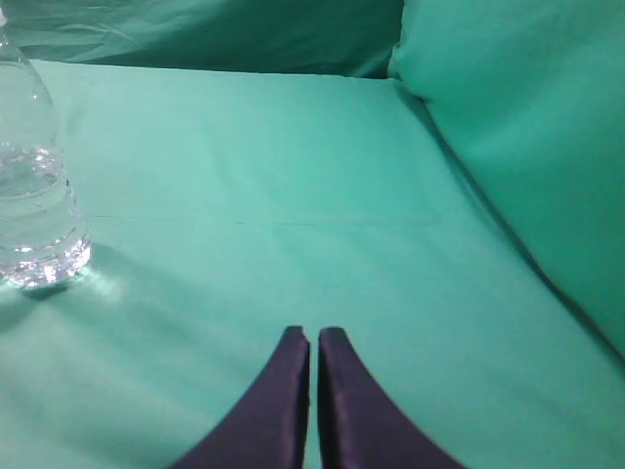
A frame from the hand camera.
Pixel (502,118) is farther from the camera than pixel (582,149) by 0.090 m.
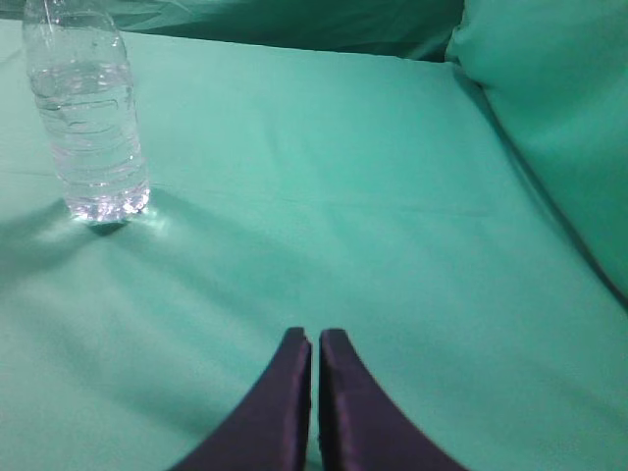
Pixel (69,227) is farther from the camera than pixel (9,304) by 0.055 m.
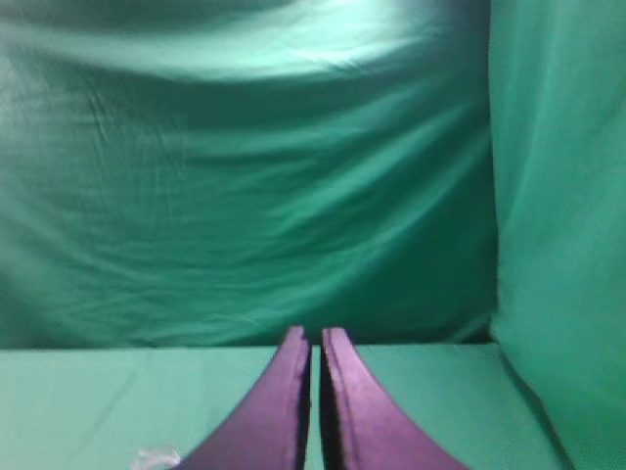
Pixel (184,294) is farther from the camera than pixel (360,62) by 0.138 m.
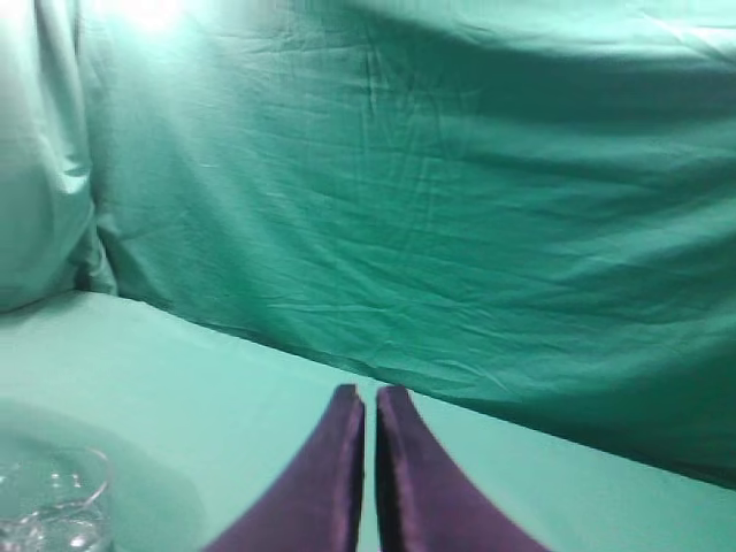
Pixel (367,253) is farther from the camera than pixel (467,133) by 0.090 m.
